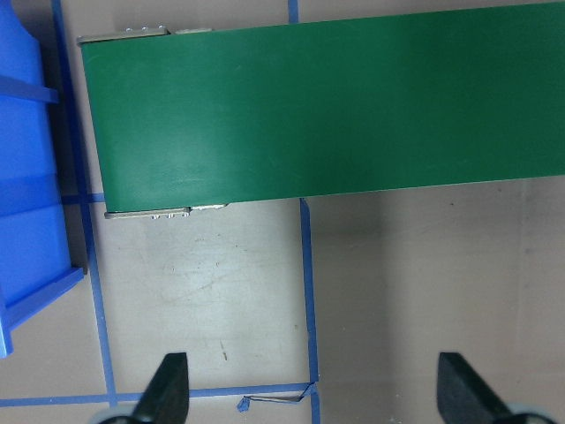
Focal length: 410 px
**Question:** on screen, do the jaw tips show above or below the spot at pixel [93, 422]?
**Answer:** above

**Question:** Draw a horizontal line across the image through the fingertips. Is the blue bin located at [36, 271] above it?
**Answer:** yes

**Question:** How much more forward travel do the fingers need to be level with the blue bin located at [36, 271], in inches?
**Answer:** 8.8 inches

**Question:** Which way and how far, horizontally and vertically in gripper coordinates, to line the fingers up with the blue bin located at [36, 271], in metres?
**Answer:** left 0.249 metres; down 0.023 metres

